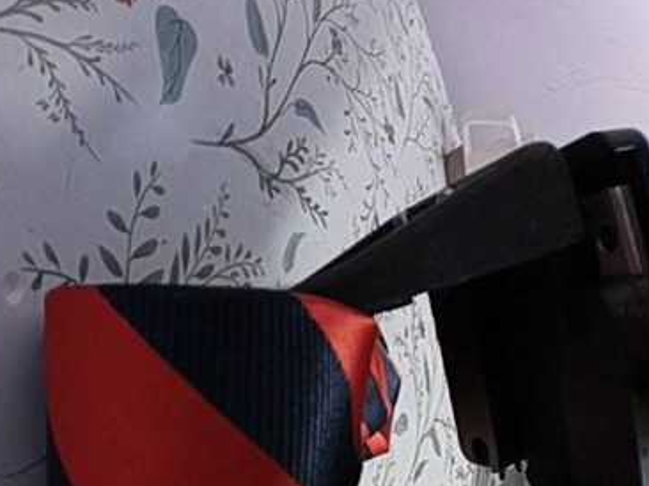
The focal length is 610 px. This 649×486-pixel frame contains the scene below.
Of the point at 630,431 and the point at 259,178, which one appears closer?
the point at 630,431

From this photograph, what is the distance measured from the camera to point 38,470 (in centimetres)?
9.5

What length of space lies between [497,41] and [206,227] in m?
0.532

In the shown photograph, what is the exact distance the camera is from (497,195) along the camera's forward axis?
0.339 feet

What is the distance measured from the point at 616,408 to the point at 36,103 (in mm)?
129

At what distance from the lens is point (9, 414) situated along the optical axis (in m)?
0.093

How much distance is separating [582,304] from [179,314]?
77 millimetres

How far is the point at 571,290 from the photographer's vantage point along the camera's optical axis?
115mm

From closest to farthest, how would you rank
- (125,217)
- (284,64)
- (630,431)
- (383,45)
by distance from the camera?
(630,431), (125,217), (284,64), (383,45)

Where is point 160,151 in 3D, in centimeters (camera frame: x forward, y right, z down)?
(14.6, -4.1, -2.3)

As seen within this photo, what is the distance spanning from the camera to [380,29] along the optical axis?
0.385 meters

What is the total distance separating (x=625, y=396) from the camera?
0.336ft

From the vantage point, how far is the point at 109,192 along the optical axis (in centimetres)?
12.7

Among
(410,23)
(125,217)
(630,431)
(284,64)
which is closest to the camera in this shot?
(630,431)

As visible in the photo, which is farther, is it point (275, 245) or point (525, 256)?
point (275, 245)

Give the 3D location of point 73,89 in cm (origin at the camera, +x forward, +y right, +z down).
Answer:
(12.0, -5.4, -3.4)

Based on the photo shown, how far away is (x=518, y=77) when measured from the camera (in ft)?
2.019

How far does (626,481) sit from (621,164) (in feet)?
0.209

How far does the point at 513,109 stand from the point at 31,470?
630mm

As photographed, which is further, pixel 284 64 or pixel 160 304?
pixel 284 64

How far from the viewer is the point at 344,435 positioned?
0.275 ft

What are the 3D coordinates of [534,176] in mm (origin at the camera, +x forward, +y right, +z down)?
(104, 38, -12)

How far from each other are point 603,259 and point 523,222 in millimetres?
29
